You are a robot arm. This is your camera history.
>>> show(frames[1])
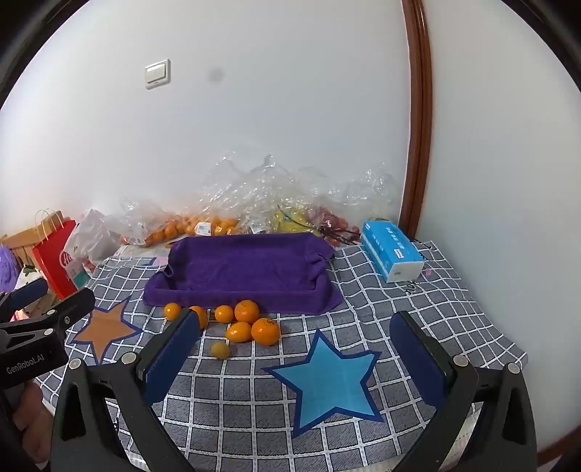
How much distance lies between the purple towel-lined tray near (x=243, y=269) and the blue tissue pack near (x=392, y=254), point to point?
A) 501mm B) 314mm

B

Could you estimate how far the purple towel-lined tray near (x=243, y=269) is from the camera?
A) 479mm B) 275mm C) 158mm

A

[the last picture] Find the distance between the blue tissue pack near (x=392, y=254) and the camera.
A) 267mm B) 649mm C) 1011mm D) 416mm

D

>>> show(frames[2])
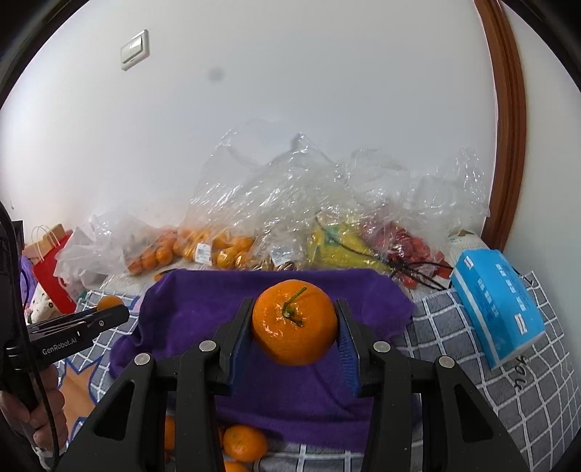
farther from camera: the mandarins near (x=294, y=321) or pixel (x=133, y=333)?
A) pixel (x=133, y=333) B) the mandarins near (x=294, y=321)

A

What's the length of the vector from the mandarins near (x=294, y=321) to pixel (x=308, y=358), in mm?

18mm

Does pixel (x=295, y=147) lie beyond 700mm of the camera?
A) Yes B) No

B

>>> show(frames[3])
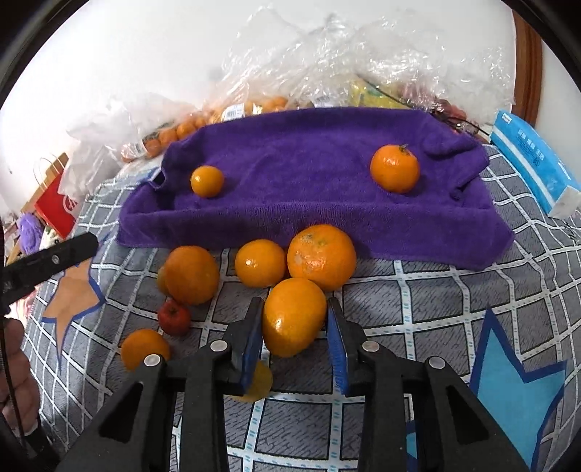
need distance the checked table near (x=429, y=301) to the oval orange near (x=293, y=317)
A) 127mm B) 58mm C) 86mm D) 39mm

C

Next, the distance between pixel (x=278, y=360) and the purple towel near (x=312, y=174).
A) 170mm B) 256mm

A

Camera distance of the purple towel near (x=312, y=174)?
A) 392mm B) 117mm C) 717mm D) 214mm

D

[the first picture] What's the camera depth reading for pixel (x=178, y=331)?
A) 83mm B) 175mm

A

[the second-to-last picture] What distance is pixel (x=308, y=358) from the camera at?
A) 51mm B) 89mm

B

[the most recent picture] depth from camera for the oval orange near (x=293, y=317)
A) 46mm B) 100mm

B

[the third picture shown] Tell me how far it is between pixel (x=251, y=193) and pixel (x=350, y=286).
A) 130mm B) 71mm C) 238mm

A

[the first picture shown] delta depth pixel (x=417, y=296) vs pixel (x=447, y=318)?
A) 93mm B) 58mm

B

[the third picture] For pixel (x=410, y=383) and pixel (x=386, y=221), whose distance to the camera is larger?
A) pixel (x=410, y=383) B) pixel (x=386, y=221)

B

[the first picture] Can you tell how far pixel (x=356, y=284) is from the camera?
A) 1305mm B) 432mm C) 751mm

B

